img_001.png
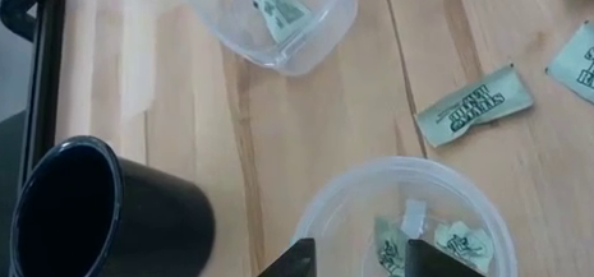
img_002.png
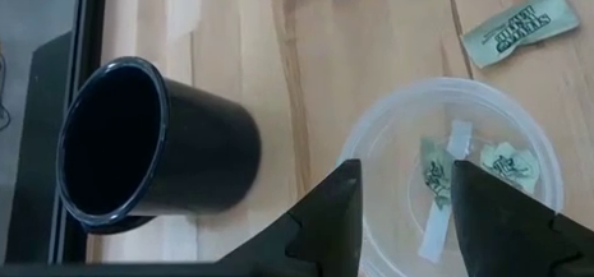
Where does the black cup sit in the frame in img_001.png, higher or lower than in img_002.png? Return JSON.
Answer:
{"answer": "lower"}
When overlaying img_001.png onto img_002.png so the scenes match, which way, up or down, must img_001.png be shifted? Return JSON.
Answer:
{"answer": "up"}
